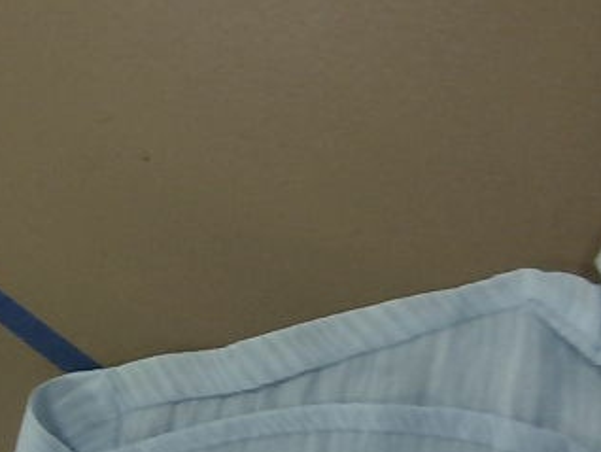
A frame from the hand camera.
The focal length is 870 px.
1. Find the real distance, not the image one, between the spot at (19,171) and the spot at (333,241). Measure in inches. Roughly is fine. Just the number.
5
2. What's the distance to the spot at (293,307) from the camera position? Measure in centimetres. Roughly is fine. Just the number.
27
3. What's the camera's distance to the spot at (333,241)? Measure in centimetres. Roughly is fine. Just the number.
27
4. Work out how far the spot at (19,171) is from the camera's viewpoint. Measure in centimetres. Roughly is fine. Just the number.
31
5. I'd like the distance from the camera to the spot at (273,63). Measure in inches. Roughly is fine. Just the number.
11
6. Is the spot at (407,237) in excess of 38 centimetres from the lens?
nope
